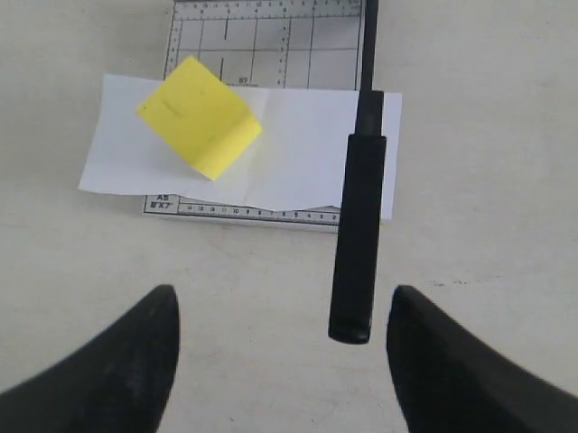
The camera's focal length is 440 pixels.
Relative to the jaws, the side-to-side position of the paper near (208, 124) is 53 mm left.
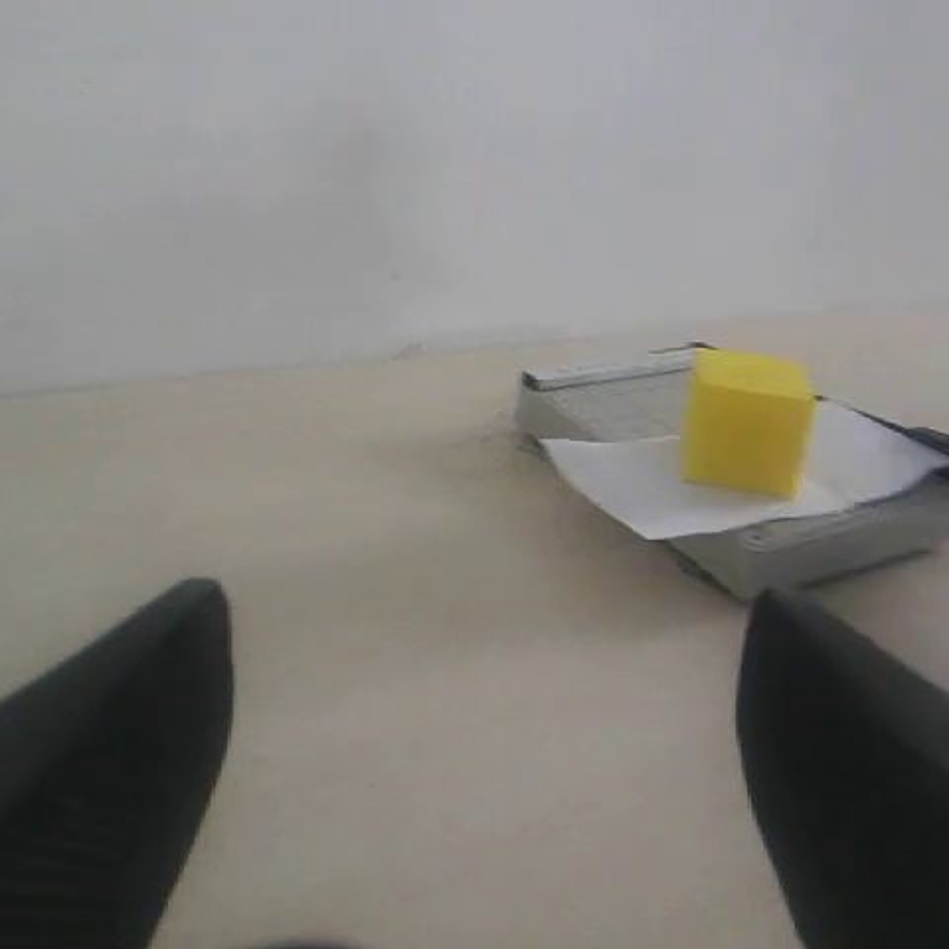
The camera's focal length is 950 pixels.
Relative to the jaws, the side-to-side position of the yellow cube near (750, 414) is 147 mm right.
